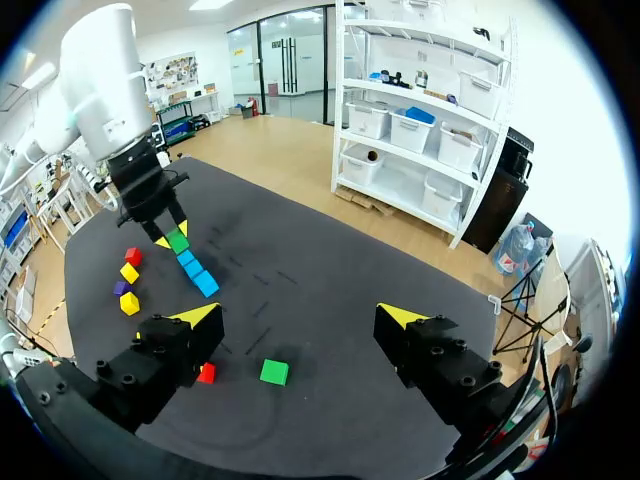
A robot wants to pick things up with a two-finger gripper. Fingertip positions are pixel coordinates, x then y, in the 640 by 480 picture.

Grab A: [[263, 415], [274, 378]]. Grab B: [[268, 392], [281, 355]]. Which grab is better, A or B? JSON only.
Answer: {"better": "B", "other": "finger_hits_object"}

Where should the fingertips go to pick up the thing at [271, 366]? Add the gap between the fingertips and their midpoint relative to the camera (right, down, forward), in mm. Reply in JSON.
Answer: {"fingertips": [[258, 369], [295, 378]], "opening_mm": 54, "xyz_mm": [-41, 194, 242]}

